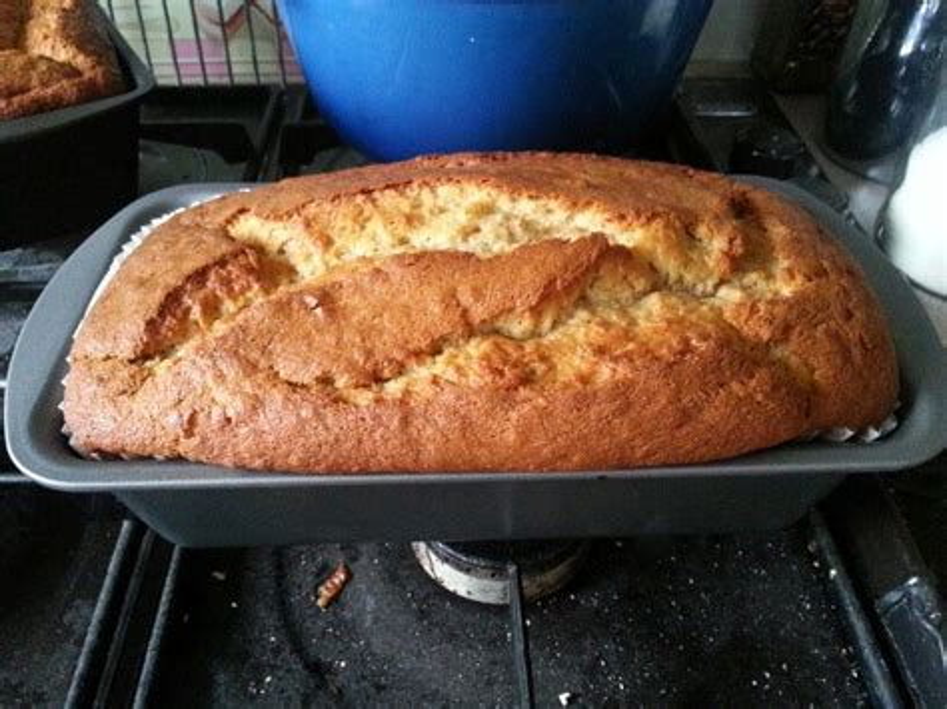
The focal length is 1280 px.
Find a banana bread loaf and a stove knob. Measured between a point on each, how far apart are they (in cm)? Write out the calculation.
Banana bread loaf: at (478, 322), depth ~ 37.6 cm
Stove knob: at (768, 152), depth ~ 50.8 cm
Difference in the image plane ~ 13.6 cm
Depth difference = 50.8 - 37.6 = 13.2 cm
Distance = sqrt(difference in the image plane**2 + depth difference**2) = sqrt(13.6**2 + 13.2**2) = 19.0 cm
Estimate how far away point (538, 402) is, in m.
0.363
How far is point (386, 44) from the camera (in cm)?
44.3
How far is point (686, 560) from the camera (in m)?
0.431
